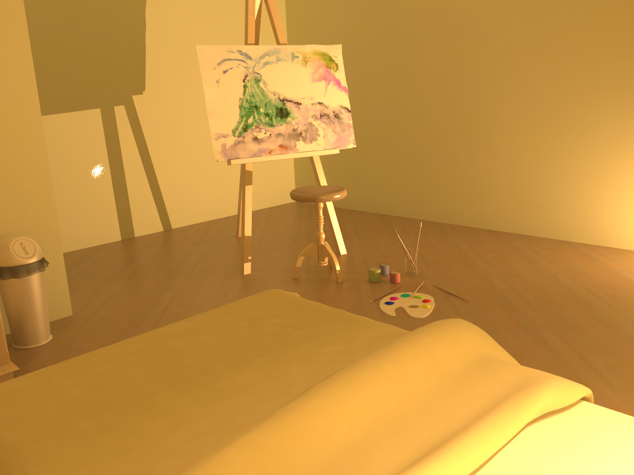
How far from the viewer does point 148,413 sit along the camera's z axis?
4.46ft

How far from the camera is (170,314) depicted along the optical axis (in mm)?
3148

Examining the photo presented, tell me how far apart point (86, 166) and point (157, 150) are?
64 cm

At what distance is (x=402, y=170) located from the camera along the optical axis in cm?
514

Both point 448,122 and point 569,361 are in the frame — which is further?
point 448,122

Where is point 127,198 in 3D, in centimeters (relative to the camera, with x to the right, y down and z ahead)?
(-157, -33, 484)

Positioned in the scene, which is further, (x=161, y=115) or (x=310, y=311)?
(x=161, y=115)

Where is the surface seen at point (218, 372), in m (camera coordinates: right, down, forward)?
(-0.26, 0.36, 1.55)

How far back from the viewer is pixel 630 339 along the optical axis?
260 cm

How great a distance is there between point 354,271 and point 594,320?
144cm

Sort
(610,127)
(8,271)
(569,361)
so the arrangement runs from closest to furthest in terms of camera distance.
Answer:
(569,361) < (8,271) < (610,127)

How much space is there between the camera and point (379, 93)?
5.15m

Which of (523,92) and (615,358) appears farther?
(523,92)

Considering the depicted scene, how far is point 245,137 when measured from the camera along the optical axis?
3.71 m

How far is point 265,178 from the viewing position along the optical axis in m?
5.87

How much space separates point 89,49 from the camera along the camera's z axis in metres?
4.44

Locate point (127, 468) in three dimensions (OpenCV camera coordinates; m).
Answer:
(-0.38, 0.46, 1.16)

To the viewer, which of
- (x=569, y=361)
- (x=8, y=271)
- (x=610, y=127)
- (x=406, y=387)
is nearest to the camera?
(x=406, y=387)

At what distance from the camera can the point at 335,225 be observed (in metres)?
4.11

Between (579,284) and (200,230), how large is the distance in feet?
10.0

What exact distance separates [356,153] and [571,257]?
90.2 inches

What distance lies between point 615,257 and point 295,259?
2.11 metres

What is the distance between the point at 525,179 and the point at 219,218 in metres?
2.75
